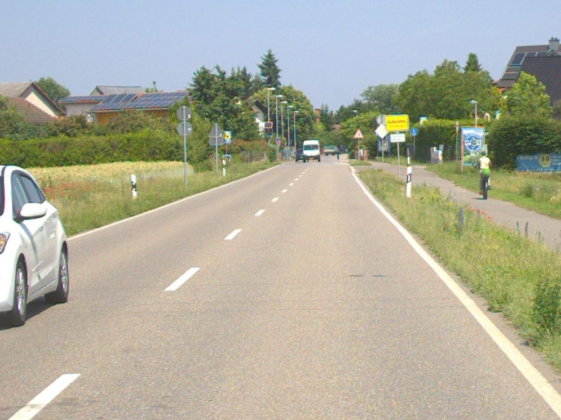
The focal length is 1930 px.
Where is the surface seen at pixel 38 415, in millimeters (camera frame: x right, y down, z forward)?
(-1370, 1161, 11040)

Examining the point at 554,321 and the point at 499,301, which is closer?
the point at 554,321

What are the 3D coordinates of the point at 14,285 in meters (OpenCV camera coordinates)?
(-2.36, 0.67, 17.31)

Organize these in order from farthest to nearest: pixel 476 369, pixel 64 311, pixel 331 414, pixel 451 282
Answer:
pixel 451 282 > pixel 64 311 > pixel 476 369 > pixel 331 414

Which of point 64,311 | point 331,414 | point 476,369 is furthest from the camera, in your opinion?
point 64,311

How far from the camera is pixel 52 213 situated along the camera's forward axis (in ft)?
60.3

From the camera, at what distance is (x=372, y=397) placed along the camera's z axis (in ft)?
38.8

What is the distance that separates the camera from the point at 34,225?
58.6 ft

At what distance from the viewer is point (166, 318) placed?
17412 mm

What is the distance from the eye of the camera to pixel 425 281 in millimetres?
22102

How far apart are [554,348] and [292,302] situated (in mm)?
4908

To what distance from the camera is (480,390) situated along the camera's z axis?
40.0ft

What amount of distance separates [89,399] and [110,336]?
3.90 metres

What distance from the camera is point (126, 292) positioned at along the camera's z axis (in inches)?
822

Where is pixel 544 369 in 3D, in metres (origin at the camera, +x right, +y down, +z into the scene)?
(1.81, 1.09, 13.22)

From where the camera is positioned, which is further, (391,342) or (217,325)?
(217,325)

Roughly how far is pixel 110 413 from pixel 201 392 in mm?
978

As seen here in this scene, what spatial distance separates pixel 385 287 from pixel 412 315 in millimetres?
3691

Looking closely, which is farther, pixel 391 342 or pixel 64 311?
pixel 64 311

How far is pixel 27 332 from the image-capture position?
16445 millimetres

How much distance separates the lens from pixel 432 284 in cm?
2169

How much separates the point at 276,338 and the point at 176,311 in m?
2.80

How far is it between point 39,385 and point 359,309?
6.21 m
